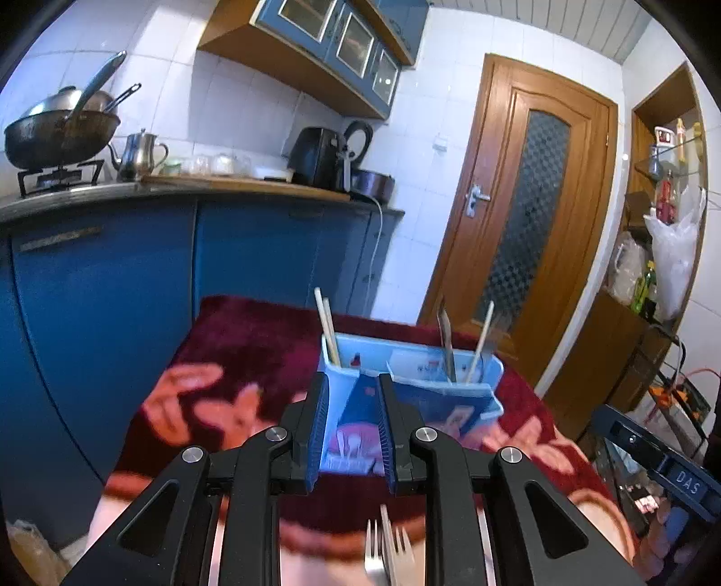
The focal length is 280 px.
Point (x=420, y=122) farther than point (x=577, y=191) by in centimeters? about 27.7cm
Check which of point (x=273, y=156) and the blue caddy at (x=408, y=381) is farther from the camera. point (x=273, y=156)
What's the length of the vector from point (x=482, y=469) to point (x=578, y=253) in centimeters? about 160.8cm
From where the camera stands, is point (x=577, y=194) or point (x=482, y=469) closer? point (x=482, y=469)
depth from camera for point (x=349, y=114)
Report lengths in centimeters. about 137.5cm
